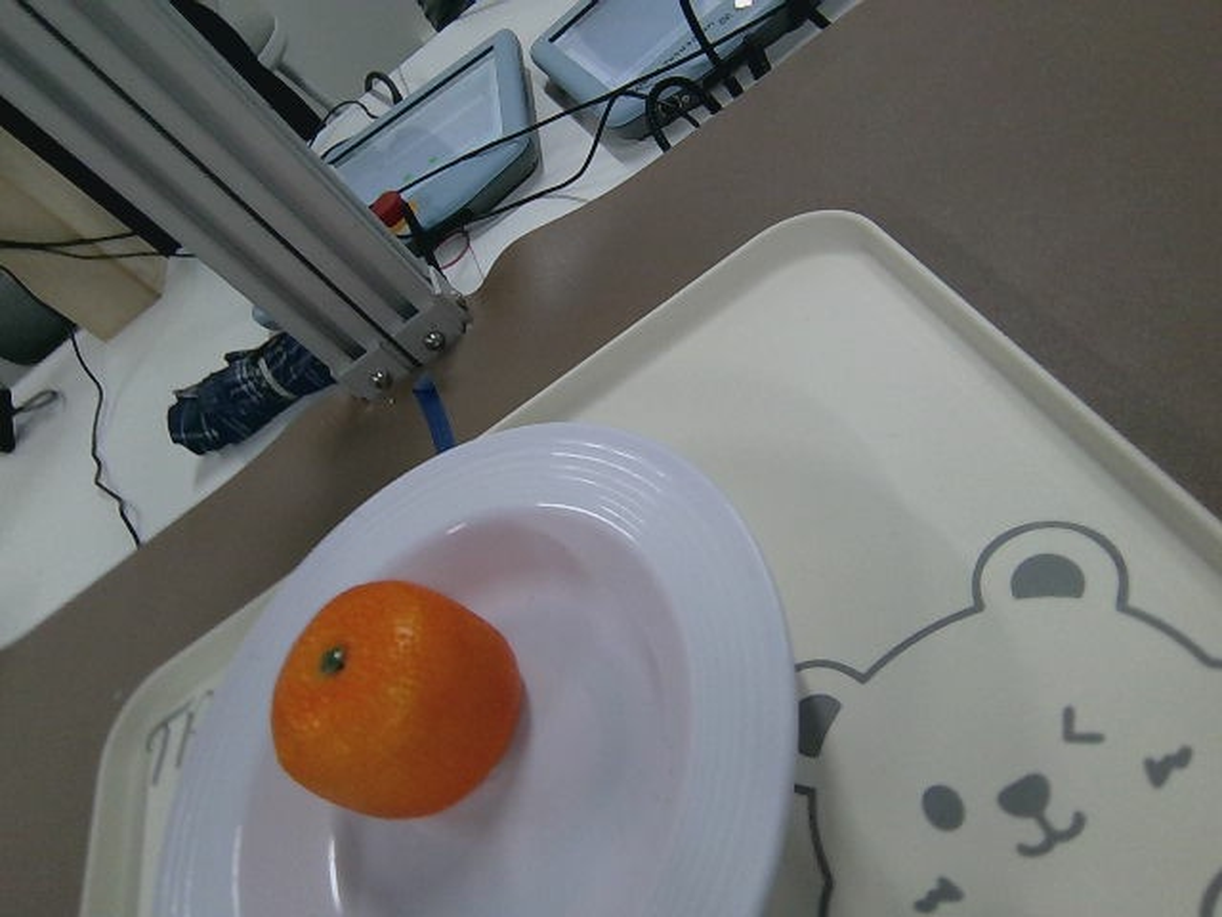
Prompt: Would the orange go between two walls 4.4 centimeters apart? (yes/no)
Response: no

